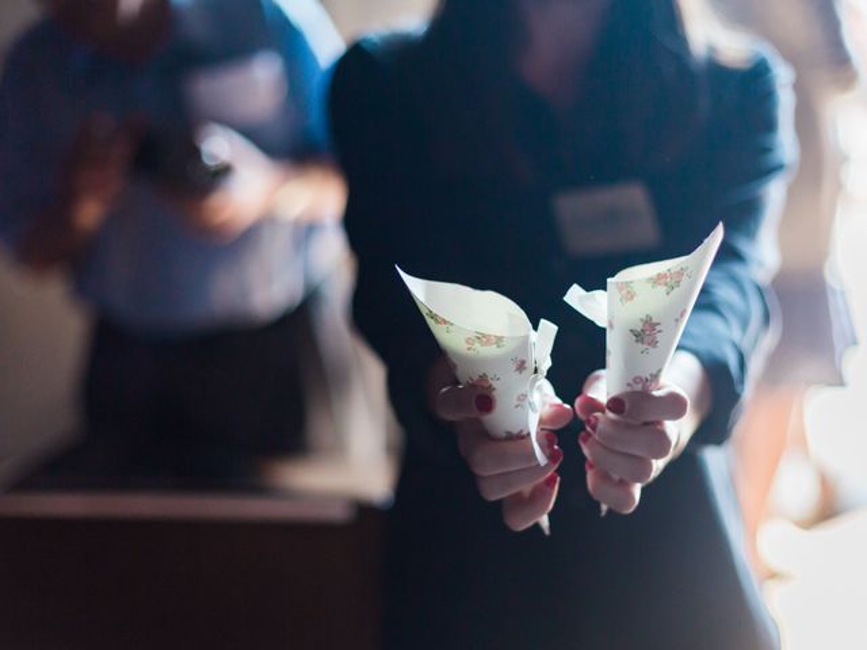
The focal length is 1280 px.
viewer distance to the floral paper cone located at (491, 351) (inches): 39
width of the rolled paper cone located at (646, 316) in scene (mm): 92
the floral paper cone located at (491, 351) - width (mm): 82
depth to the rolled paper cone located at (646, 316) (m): 0.99
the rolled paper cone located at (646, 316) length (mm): 244
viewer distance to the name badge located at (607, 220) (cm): 113
